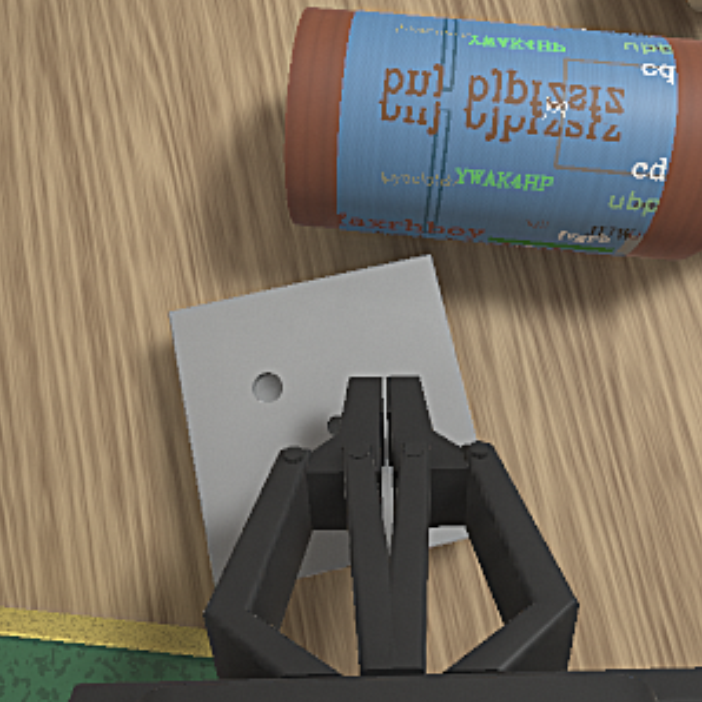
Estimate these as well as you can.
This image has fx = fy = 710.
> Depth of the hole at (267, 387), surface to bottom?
0.6 centimeters
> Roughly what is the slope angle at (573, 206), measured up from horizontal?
56°
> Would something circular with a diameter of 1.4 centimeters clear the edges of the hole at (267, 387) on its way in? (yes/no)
No
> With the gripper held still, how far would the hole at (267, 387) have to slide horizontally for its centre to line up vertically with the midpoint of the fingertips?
3.7 centimeters
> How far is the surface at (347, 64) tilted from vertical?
87°
